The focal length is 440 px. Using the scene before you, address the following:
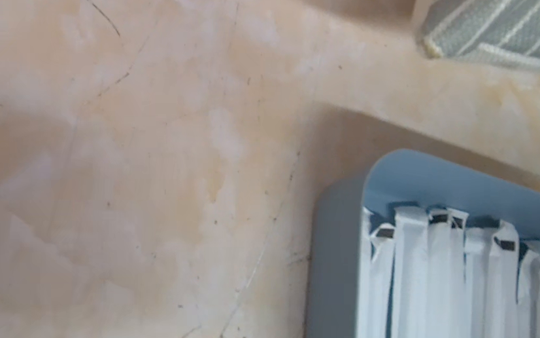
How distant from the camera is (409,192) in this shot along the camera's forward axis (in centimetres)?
24.2

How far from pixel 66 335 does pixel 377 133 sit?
180 mm

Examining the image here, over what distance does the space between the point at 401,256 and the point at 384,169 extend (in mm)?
48

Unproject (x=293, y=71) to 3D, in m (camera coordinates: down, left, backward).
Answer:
(-0.047, -0.010, -0.232)

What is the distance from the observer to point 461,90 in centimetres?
29.3

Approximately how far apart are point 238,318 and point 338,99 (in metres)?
0.117

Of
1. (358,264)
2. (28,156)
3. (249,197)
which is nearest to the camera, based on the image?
(28,156)

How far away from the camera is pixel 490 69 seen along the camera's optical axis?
310 millimetres

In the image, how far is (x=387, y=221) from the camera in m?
0.239

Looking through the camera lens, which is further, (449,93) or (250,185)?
(449,93)

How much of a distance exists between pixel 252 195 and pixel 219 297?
45mm

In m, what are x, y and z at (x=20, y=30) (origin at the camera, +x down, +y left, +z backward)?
(-0.053, 0.102, -0.163)

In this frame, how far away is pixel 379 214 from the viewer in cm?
23.9

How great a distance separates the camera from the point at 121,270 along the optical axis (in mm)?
170

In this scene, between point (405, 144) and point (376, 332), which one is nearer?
point (376, 332)

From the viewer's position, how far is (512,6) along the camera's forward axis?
0.167 metres

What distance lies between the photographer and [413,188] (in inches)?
9.46

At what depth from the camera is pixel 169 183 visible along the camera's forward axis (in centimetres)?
18.7

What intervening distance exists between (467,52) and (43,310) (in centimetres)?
17.8

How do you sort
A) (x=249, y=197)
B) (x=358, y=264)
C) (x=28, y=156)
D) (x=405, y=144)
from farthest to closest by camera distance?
(x=405, y=144), (x=249, y=197), (x=358, y=264), (x=28, y=156)

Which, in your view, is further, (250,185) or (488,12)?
(250,185)

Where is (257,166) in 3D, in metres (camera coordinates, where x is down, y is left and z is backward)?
(-0.002, 0.008, -0.211)

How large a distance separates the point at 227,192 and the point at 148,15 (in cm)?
8.4
